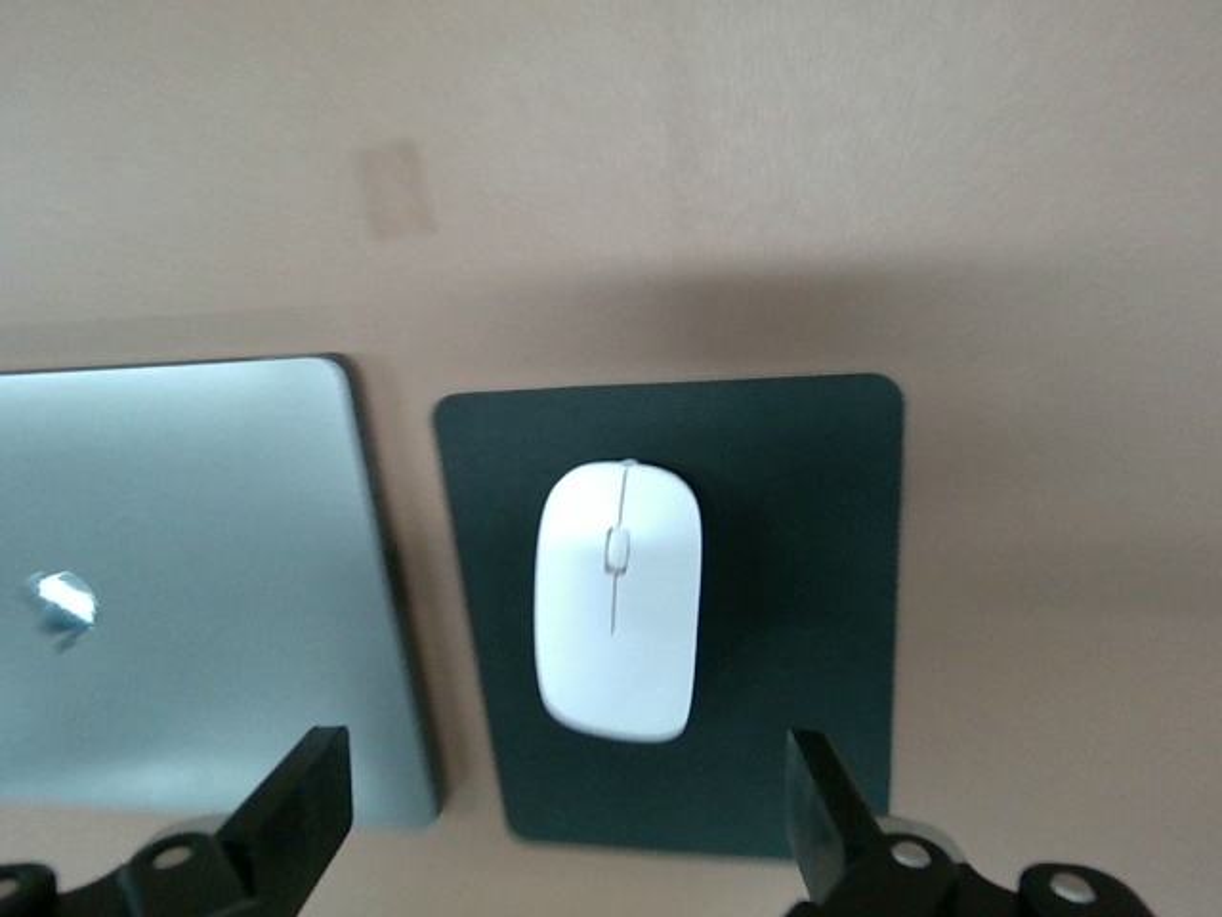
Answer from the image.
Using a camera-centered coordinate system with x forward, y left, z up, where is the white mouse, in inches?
(9.8, 0.0, -1.2)

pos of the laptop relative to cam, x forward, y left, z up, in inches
(11.8, 6.7, -2.1)

